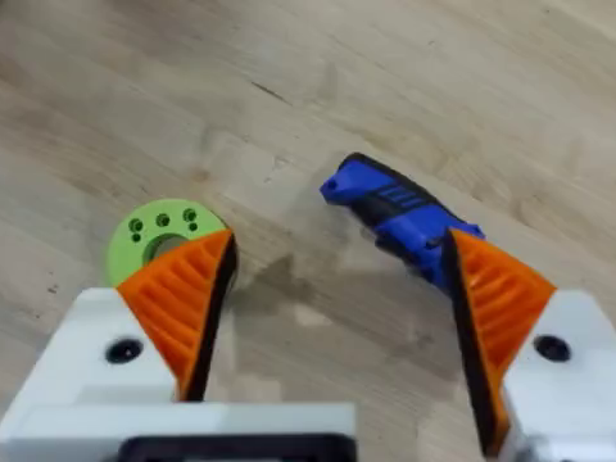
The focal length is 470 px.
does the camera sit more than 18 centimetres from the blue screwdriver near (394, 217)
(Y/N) Y.
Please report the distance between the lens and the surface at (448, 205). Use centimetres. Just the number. 32.3
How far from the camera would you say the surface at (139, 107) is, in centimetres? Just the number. 32.5
